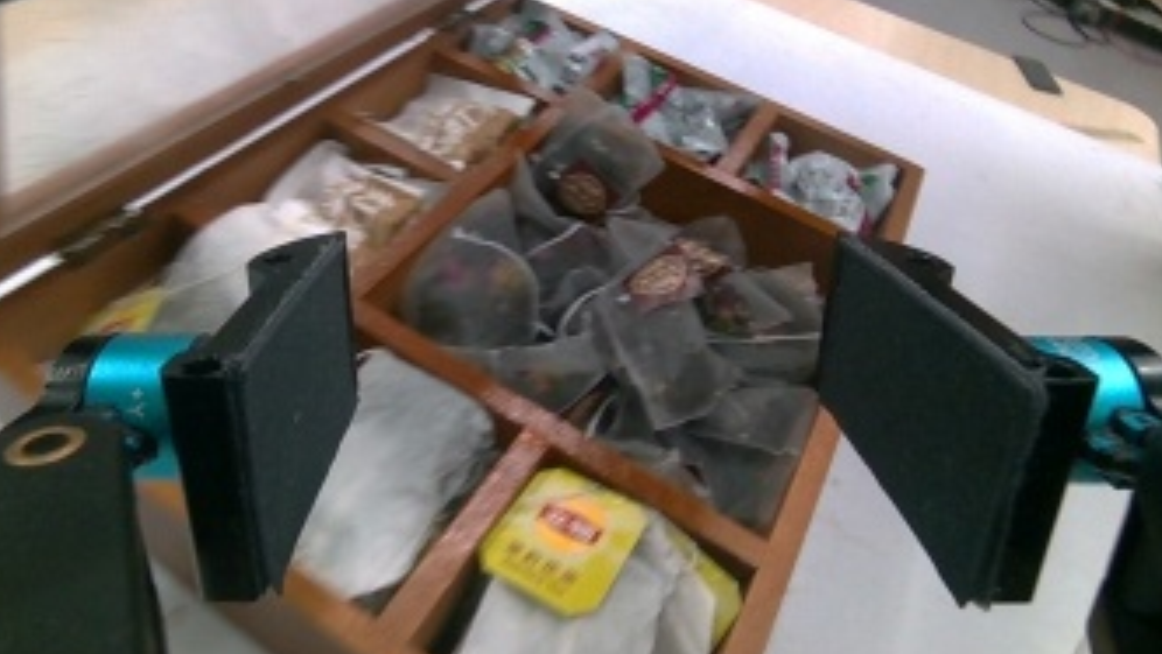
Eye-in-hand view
### Say which is more distant from the camera: the tea bags at pixel x=621, y=320 or the yellow sachet at pixel x=565, y=540.
the tea bags

### Planning a pinch grasp on the yellow sachet at pixel x=565, y=540: how wide is it?
around 2.7cm

